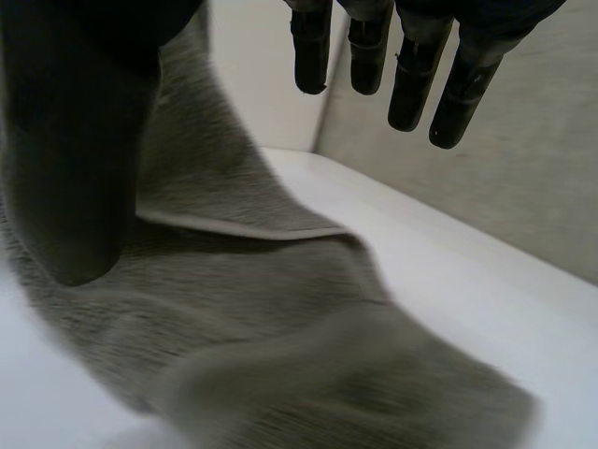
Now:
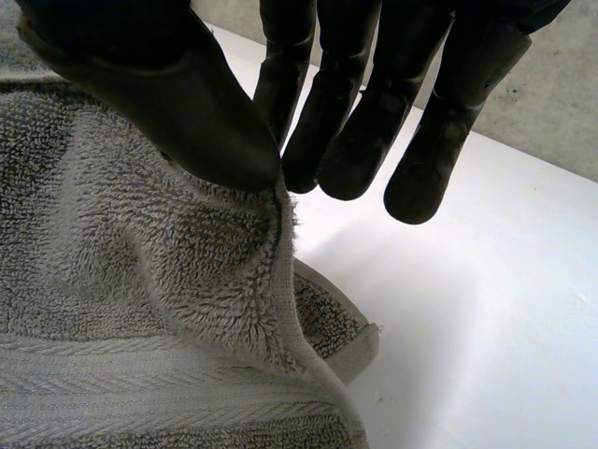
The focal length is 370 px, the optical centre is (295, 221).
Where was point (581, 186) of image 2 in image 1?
out of view
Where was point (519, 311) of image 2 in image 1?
out of view
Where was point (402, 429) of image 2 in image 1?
out of view
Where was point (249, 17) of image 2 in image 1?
[382, 159]
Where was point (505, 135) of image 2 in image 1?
out of view
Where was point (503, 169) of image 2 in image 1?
out of view
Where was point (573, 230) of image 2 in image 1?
out of view
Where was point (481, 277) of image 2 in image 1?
out of view
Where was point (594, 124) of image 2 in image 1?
out of view
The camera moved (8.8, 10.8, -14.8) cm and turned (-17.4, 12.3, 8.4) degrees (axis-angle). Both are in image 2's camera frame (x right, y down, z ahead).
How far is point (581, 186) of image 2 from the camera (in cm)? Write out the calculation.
Same point in image 1: out of view, so can't triangulate
Estimated depth ≈ 50.3 cm
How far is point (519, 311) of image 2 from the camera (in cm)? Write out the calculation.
Same point in image 1: out of view, so can't triangulate
Estimated depth ≈ 23.8 cm
